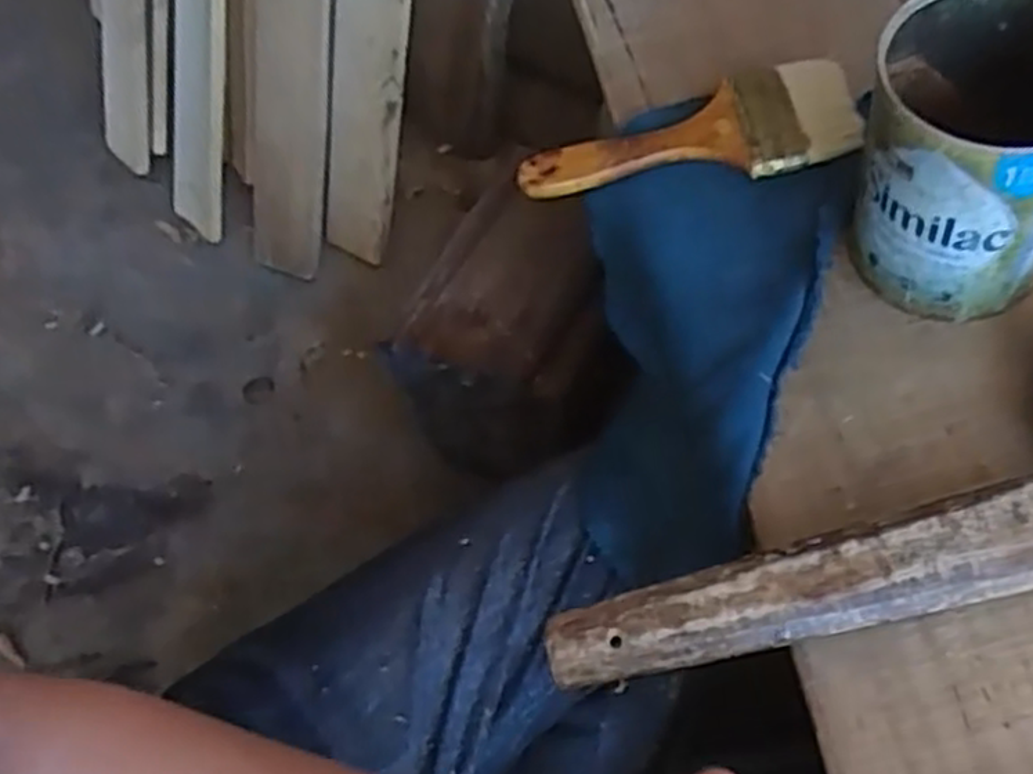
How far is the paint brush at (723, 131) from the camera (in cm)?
51.1
